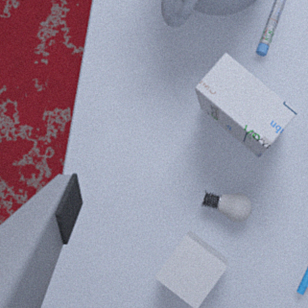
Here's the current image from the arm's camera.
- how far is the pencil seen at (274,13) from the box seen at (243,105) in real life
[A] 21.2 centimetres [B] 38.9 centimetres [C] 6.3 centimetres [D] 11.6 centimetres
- D
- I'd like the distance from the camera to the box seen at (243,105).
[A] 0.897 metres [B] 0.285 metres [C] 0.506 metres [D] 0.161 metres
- B
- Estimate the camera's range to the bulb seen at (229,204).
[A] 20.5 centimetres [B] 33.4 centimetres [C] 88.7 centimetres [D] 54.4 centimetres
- B
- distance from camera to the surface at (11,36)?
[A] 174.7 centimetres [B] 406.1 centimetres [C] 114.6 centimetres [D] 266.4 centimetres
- C
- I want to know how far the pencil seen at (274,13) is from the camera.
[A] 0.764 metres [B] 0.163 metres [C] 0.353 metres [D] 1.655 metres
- C
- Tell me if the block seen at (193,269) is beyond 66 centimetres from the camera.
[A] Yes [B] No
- B
